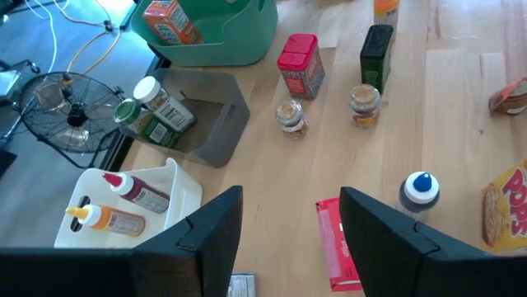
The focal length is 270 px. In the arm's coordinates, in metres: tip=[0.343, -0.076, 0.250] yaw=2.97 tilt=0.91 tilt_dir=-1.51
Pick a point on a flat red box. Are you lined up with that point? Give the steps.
Flat red box: at (334, 247)
Spot straight below the gripper: (326, 252)
Offset right in the image ≈ 0.008 m
Offset up in the image ≈ 0.003 m
Image right, in the arm's axes = (cos(yaw), sin(yaw)) = (cos(2.97), sin(2.97)) = (-0.985, 0.171)
Image up, in the arm's axes = (-sin(yaw), cos(yaw)) = (-0.171, -0.985)
Move = offset right × image right + offset up × image up = 0.008 × (-0.985, 0.171) + 0.003 × (-0.171, -0.985) = (-0.008, -0.002) m
Goal = tip + move = (0.343, -0.076) + (-0.008, -0.002) = (0.335, -0.078) m
Distance to move = √((-0.008)² + (-0.002)²) = 0.008 m
Lined up (within 0.02 m)? 0.008 < 0.02, so yes
